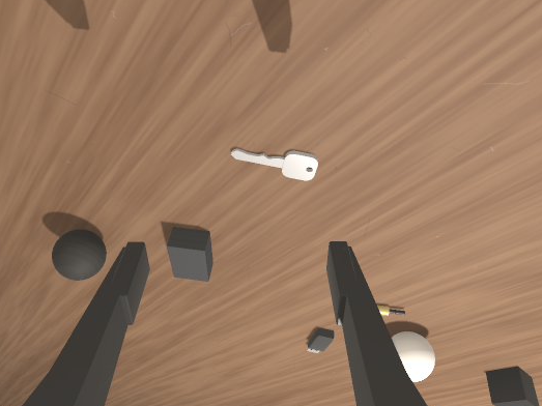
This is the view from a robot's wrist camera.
Q: depth from camera for the key at (288,164)
Tell me briefly.
A: Its depth is about 263 mm.
Q: I want to know how far the USB stick at (320,340) is from the camera. Tell me briefly.
A: About 424 mm.
Q: Can you tell me whether the cube at (512,390) or the ball at (79,255) is closer to the camera? Tell me briefly.
A: I'd say the ball.
